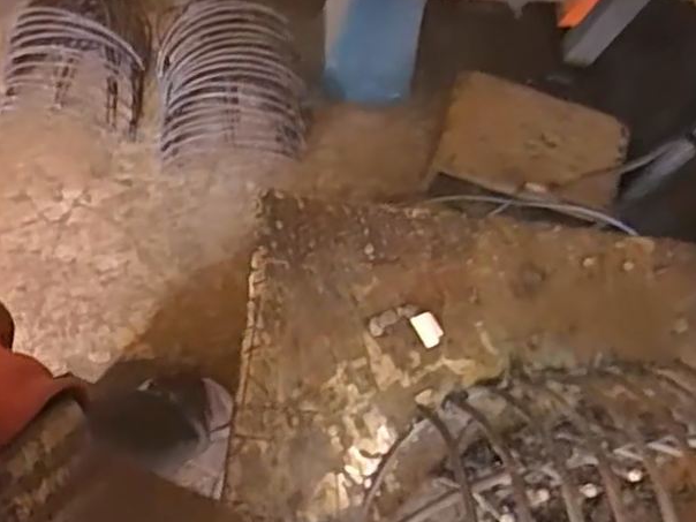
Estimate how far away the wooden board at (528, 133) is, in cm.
128.2
